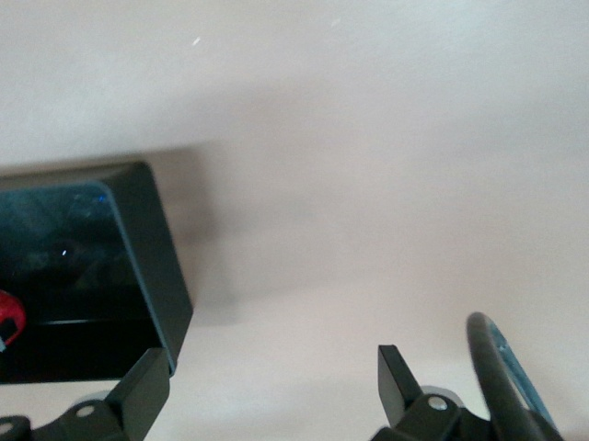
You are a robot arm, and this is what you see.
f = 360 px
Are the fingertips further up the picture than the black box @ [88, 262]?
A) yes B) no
B
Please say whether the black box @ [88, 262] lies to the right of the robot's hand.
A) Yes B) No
B
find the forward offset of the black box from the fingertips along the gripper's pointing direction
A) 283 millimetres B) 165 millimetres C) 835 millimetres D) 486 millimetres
A
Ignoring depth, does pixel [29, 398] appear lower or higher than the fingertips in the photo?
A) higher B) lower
B
